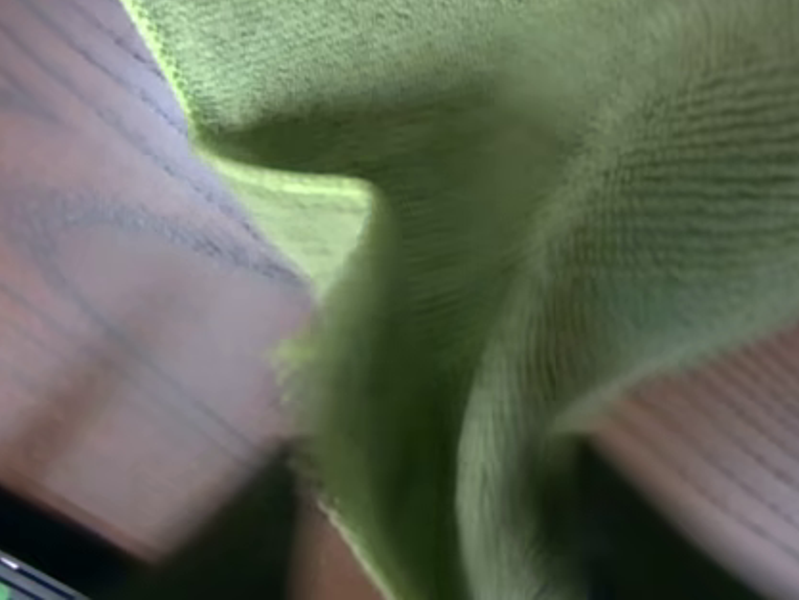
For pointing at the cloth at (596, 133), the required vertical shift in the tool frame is up.
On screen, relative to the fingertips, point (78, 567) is lower.
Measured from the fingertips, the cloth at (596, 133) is 0.069 meters away.
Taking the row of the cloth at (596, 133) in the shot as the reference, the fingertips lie below it.
